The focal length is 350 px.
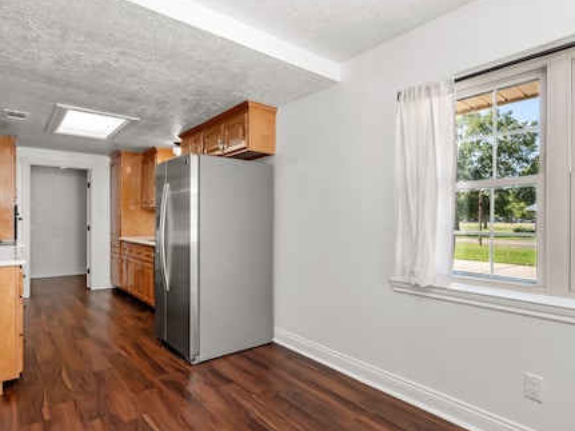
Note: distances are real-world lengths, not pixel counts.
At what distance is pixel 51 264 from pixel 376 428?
7585mm

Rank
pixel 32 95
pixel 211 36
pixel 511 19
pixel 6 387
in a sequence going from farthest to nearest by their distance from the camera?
pixel 32 95
pixel 6 387
pixel 211 36
pixel 511 19

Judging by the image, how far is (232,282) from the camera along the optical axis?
11.1ft

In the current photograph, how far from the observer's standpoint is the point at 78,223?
304 inches

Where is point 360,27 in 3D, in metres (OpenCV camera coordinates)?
(0.51, -1.29, 2.38)

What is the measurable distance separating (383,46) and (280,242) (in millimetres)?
2032

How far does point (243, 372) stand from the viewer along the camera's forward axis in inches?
114

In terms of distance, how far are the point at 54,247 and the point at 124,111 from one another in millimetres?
5088

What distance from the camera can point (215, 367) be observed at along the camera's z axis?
9.87 feet

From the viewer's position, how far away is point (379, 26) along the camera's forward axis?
235 cm

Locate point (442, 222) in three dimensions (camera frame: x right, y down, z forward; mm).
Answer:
(986, 44, 2152)

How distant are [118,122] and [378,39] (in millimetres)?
3222

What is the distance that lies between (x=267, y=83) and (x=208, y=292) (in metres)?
1.92

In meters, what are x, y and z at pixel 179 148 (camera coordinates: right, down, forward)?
(-1.55, -0.96, 5.16)

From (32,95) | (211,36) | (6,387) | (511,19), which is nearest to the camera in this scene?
(511,19)

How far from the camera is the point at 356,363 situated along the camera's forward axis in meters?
2.75

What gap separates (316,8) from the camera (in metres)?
2.18

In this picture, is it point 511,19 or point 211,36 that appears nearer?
point 511,19

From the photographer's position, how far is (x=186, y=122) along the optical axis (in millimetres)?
4234

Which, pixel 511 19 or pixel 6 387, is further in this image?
pixel 6 387

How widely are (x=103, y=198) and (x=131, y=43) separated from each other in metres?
4.87

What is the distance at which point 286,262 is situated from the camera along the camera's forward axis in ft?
11.7
